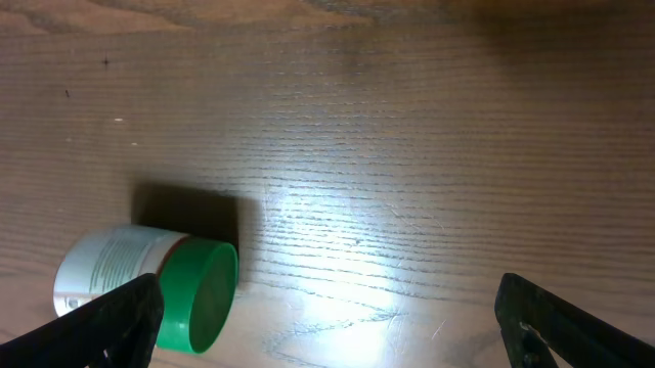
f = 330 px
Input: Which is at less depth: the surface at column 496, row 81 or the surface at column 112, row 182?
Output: The surface at column 496, row 81.
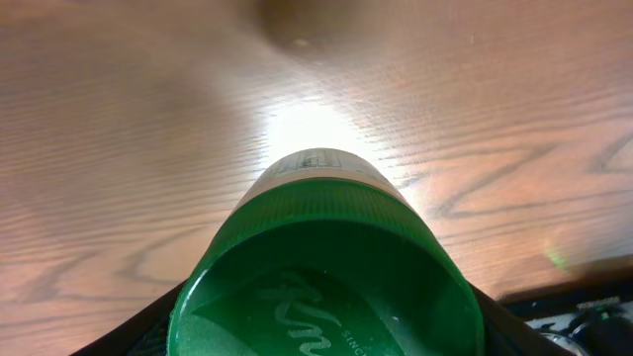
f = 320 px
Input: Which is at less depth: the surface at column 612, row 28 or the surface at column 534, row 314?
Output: The surface at column 612, row 28.
